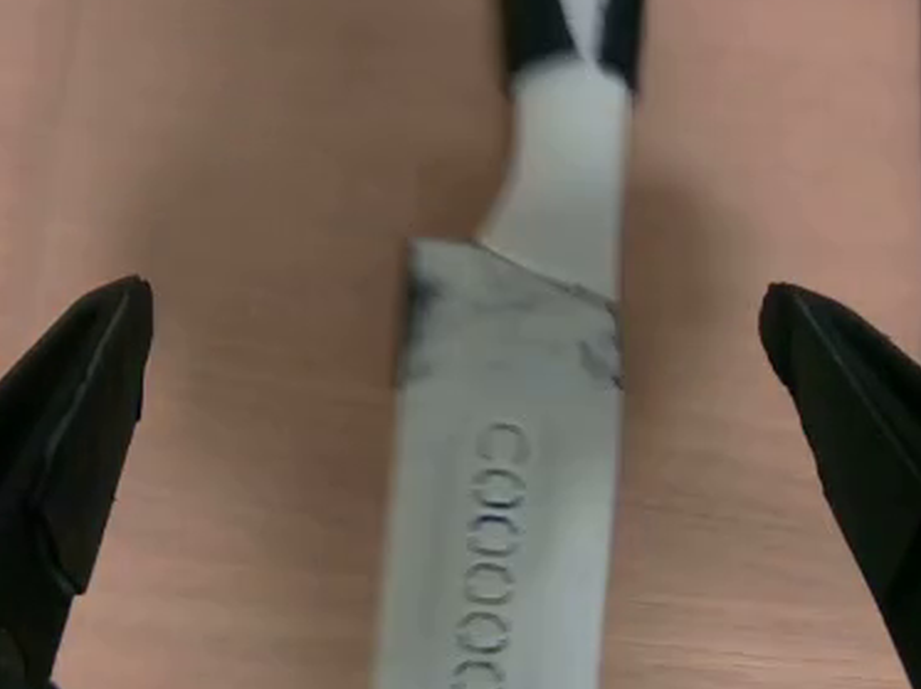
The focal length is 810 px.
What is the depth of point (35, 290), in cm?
17.9
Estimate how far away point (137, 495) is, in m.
0.171
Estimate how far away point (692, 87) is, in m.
0.193
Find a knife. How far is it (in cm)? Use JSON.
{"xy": [509, 364], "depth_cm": 16.7}
